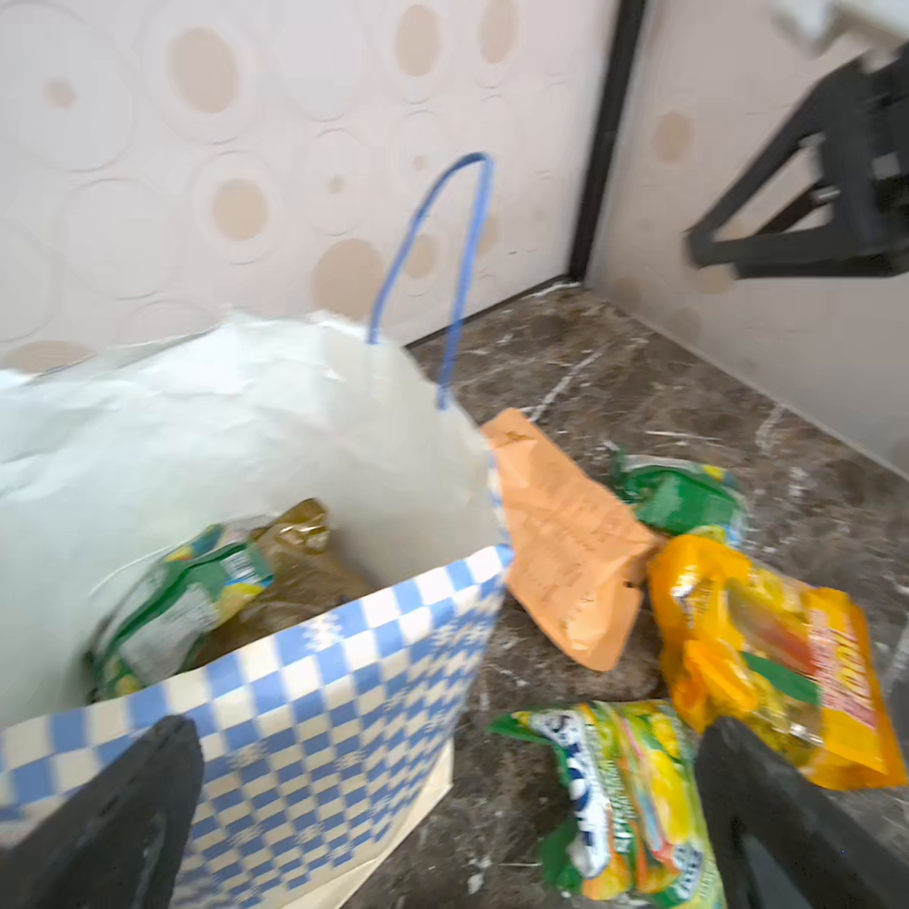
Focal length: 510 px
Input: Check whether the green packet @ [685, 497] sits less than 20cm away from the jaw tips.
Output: no
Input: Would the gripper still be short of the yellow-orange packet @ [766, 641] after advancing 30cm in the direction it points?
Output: no
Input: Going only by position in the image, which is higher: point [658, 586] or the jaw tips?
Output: point [658, 586]
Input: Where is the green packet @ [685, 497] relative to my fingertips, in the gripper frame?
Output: 22.9cm right; 16.2cm down; 34.9cm forward
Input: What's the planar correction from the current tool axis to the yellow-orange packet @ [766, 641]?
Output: 24.2cm right; 20.1cm down
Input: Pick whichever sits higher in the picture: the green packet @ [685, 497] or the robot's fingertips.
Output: the green packet @ [685, 497]
